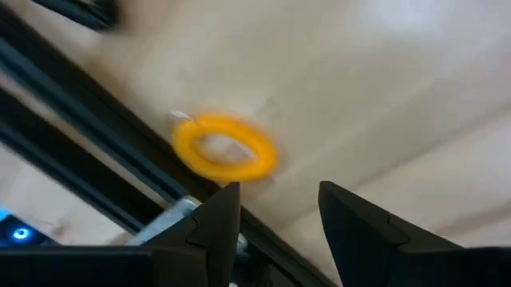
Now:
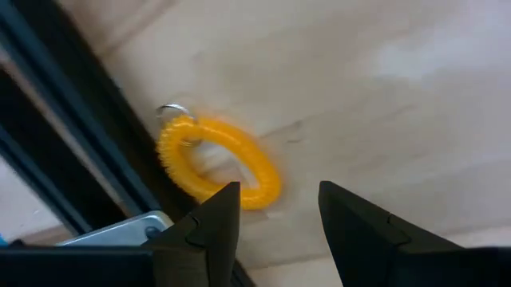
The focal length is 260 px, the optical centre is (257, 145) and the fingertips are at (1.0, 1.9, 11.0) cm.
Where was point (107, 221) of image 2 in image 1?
[153, 215]
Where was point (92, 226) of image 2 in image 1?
[142, 222]
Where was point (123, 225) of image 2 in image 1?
[164, 214]
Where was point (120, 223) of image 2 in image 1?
[161, 214]
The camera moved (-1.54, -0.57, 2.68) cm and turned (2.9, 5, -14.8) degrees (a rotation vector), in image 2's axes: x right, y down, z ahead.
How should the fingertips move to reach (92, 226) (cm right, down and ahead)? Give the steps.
Match in image 1: (142, 222)
Lens distortion: small
Without the rotation = (142, 222) rotated by (-2.9, -5, 14.8) degrees = (93, 203)
Shift in y = 203 - 226 = -23 px
Pixels from centre = 203 - 145 = 58 px
Depth = (focal length * move down - pixels from centre * move ahead) / shift = (260 * (-0.57) - 58 * 2.68) / (-23) = (-148.2 - 155.44) / (-23) = -303.64 / (-23) = 13.2 cm
Right of the camera = (x - centre x) * depth / focal length = (92 - 257) * 13.2 / 260 = -8.4 cm
Down from the camera = (y - centre y) * depth / focal length = (226 - 145) * 13.2 / 260 = 4.1 cm
Offset = (right, down, depth) - fingertips = (-8.4, 4.1, 13.2) - (1.0, 1.9, 11.0) = (-9.4, 2.2, 2.2) cm
Between the fingers? no
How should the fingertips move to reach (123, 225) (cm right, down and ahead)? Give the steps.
Match in image 1: (164, 214)
Lens distortion: small
Without the rotation = (164, 214) rotated by (-2.9, -5, 14.8) degrees = (119, 201)
Shift in y = 201 - 225 = -24 px
Pixels from centre = 201 - 145 = 56 px
Depth = (focal length * move down - pixels from centre * move ahead) / shift = (260 * (-0.57) - 56 * 2.68) / (-24) = (-148.2 - 150.08) / (-24) = -298.28 / (-24) = 12.4 cm
Right of the camera = (x - centre x) * depth / focal length = (123 - 257) * 12.4 / 260 = -6.4 cm
Down from the camera = (y - centre y) * depth / focal length = (225 - 145) * 12.4 / 260 = 3.8 cm
Offset = (right, down, depth) - fingertips = (-6.4, 3.8, 12.4) - (1.0, 1.9, 11.0) = (-7.4, 1.9, 1.4) cm
Between the fingers? no
